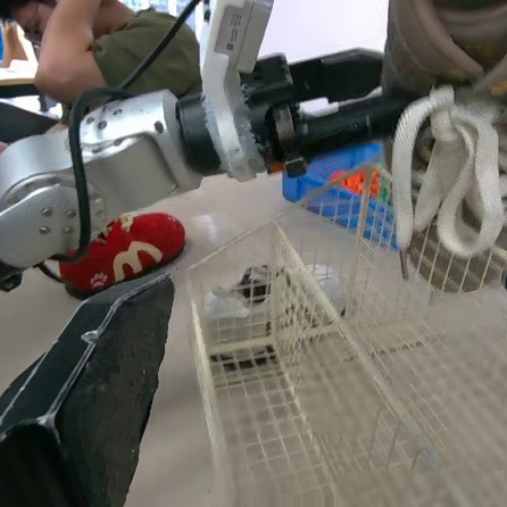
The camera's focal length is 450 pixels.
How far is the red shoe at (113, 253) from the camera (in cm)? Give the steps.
Real size ≈ 13.4 cm
Endpoints: (61, 276), (181, 225)
Size in pixels = √((181 - 61)² + (276 - 225)²) = 130 px
Distance = focal length · real size / size in pixels = 450 · 13.4 / 130 = 46.4 cm
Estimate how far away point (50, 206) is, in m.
0.23
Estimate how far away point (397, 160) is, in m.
0.18
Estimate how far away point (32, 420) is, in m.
0.06
